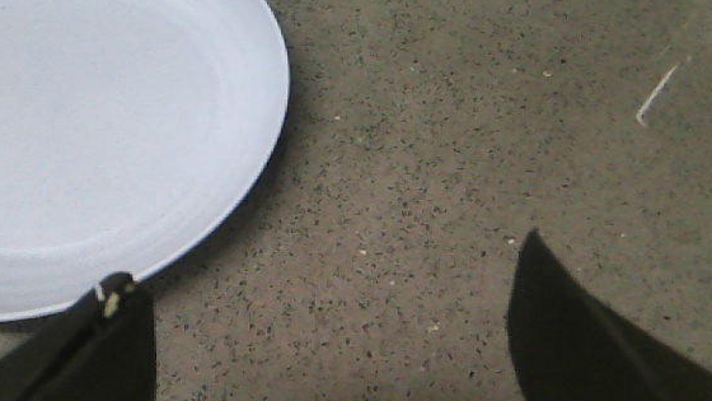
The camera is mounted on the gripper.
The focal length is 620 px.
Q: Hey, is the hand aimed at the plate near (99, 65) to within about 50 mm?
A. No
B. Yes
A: A
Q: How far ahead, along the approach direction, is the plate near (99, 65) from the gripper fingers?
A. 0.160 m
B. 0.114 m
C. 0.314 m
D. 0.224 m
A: D
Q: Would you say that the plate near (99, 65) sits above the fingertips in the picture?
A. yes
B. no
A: A
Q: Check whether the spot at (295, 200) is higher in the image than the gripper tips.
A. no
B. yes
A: B
